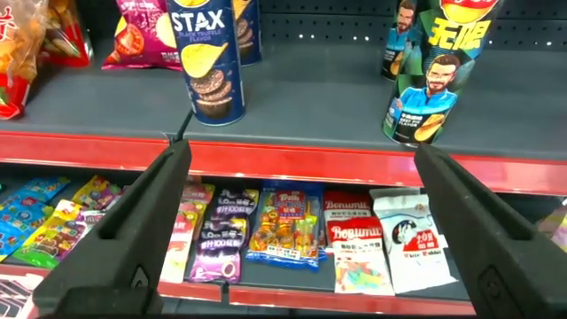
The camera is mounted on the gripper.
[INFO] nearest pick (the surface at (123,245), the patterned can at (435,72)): the surface at (123,245)
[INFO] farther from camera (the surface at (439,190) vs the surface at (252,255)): the surface at (252,255)
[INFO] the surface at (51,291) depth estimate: 6.3 centimeters
